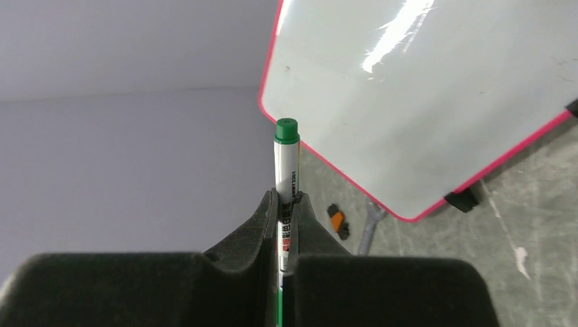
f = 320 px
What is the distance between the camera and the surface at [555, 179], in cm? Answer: The surface at [555, 179] sits about 27.2cm away.
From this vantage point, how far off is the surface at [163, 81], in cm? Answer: Maybe 81.7cm.
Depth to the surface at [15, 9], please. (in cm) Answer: Its depth is about 54.1cm.
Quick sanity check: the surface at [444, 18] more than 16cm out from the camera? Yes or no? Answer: Yes.
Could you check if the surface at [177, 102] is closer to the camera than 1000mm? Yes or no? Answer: Yes.
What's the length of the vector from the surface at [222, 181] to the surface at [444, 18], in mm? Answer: 658mm or so.
